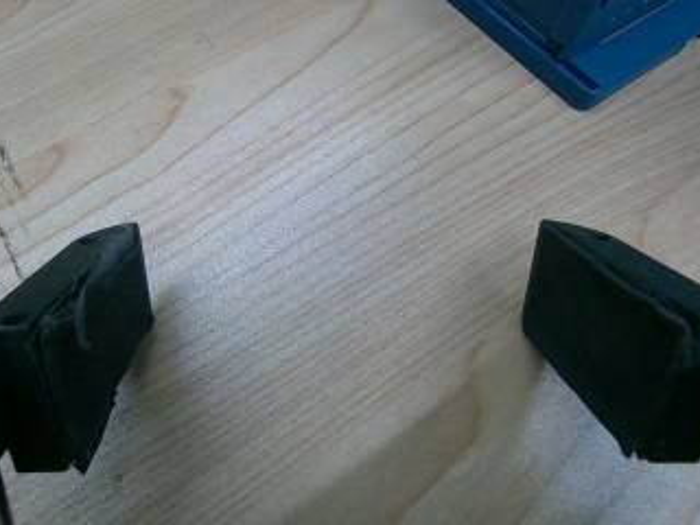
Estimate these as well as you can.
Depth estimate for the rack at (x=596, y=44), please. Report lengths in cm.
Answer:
Roughly 13.2cm from the viewpoint.
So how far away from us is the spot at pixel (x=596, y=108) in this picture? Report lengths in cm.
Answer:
Depth: 13.2cm.
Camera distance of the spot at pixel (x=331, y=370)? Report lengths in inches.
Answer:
I'd say 3.8in.
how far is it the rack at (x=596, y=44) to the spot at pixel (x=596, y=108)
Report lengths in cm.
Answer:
~1.7cm
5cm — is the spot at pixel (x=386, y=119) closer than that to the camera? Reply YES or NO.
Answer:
NO
